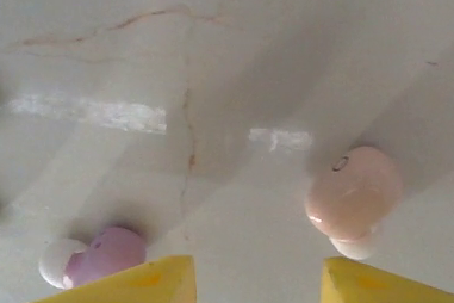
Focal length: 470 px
Input: Straight-line check: does the purple earbud at <105, 254> lie more than 9.2 centimetres from the fingertips? Yes or no?
Output: No.
Input: Is the pink earbud at <354, 197> left or right of the fingertips from this viewpoint?
Output: Right.
Input: Will the fingertips go beyond the pink earbud at <354, 197> if the gripper is pushed forward 2.7 centimetres? Yes or no?
Output: Yes.
Input: Down or up in the picture: which way must the purple earbud at <105, 254> go to end up at the pink earbud at <354, 197>?
Output: Up.
